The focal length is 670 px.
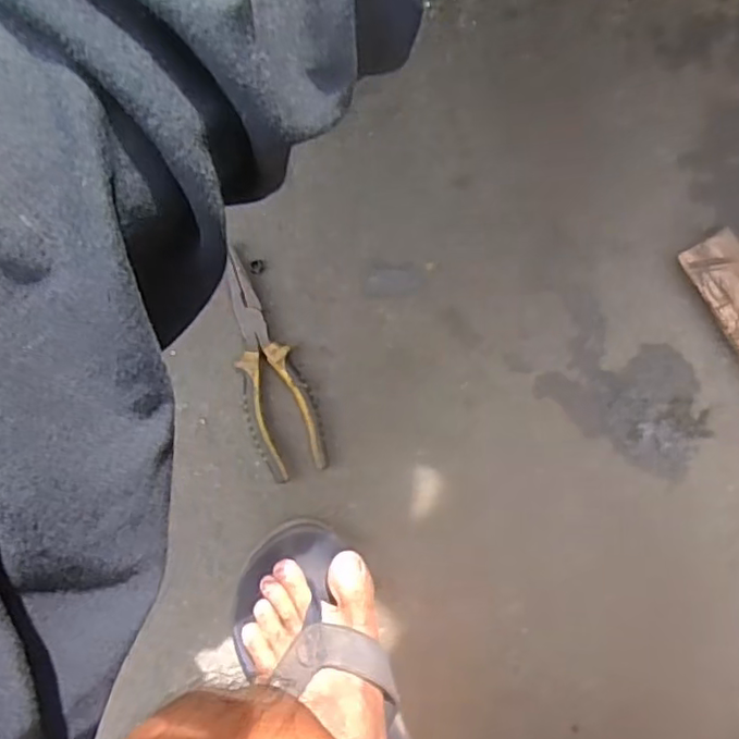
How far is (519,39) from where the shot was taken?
53.0 cm

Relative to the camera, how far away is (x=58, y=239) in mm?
145

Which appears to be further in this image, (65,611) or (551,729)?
(551,729)

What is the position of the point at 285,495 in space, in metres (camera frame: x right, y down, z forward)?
(-0.067, 0.100, 0.533)

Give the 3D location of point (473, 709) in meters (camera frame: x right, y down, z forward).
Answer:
(0.081, 0.265, 0.524)

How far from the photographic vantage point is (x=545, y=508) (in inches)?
20.77

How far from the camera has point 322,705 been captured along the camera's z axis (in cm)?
46.8

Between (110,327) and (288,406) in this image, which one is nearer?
(110,327)

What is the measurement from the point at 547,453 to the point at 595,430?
0.042m

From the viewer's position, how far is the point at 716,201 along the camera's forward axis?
1.759 feet

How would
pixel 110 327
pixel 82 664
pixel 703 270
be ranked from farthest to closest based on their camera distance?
pixel 703 270, pixel 82 664, pixel 110 327

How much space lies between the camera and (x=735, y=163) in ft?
1.771

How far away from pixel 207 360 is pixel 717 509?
42.7 centimetres

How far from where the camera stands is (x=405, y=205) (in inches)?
21.38

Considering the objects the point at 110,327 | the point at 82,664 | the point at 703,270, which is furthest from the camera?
the point at 703,270

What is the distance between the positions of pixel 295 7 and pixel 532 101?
0.423m

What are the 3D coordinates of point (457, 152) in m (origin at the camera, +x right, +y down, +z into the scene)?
(0.070, -0.173, 0.535)

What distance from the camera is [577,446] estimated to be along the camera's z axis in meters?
0.528

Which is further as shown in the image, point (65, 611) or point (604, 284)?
point (604, 284)

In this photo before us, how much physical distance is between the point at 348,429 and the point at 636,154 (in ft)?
1.045

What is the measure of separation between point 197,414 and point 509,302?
267 millimetres

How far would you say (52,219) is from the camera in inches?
5.63

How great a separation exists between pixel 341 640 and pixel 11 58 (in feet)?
1.404
